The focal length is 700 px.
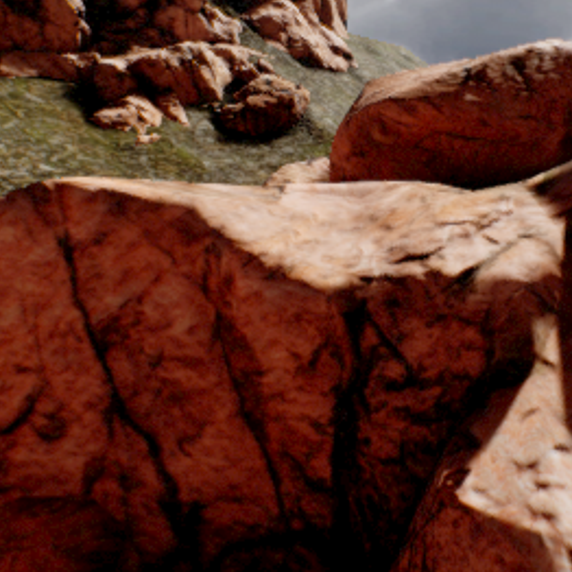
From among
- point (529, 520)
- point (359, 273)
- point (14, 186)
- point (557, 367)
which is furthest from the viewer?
point (14, 186)

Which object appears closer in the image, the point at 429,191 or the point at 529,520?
the point at 529,520

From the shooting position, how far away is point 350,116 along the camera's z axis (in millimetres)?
29852

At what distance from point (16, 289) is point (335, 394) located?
913 centimetres

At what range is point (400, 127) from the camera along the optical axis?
84.7 feet

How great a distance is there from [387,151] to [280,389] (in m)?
12.5

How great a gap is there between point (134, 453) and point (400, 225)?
9021 millimetres

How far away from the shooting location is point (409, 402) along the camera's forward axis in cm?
1673

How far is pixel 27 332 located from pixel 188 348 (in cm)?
431

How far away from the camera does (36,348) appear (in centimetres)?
2039

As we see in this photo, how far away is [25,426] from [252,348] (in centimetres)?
646

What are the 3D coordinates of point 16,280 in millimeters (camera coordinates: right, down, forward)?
(-6999, -383, 20585)

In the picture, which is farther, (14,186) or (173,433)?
(14,186)

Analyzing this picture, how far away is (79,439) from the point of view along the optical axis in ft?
66.6

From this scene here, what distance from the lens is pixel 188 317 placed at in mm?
19683

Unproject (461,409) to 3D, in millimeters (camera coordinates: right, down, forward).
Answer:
(4017, 2687, 16106)

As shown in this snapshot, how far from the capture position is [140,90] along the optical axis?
63970 mm

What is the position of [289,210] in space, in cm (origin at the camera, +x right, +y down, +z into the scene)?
(17, -226, 2061)

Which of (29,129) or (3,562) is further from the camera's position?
(29,129)

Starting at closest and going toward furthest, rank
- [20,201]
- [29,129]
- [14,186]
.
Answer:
[20,201] → [14,186] → [29,129]

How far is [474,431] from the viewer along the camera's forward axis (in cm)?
1515

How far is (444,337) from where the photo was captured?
16.6 metres

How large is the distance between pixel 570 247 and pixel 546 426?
19.9ft
